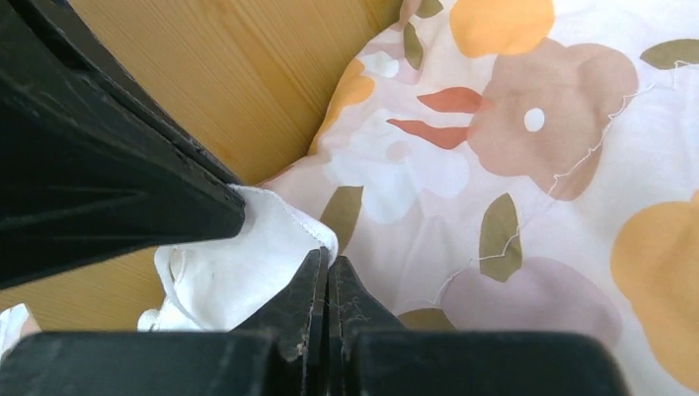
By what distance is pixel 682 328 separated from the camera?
12.1cm

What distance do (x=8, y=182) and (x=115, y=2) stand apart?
0.351ft

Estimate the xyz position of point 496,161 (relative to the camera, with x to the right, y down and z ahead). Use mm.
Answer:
(60, -15, 177)

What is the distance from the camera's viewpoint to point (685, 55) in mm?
158

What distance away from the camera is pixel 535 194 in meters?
0.160

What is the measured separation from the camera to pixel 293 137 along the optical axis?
26.0cm

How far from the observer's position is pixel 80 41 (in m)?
0.097

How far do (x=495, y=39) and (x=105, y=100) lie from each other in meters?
0.162

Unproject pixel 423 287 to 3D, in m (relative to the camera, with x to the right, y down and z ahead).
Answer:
(0.026, 0.032, 0.152)

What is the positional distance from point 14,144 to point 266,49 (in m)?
0.163

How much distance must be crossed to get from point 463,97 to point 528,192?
0.212ft

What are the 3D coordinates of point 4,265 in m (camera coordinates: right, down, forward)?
(-0.082, 0.016, 0.098)

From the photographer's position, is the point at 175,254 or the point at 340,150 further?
the point at 340,150

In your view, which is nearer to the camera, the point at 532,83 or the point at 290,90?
the point at 532,83

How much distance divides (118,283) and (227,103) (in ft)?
0.334

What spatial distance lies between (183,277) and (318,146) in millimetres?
86

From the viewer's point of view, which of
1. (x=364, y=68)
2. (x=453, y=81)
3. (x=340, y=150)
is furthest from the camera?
(x=364, y=68)

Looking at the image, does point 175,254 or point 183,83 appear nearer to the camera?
point 175,254

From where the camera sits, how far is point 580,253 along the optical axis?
14.1 cm

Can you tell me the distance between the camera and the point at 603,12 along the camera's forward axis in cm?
17.5

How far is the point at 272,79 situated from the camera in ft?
0.783

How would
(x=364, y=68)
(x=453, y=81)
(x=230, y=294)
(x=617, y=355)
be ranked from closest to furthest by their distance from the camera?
(x=617, y=355)
(x=230, y=294)
(x=453, y=81)
(x=364, y=68)

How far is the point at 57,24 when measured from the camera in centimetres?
9.0
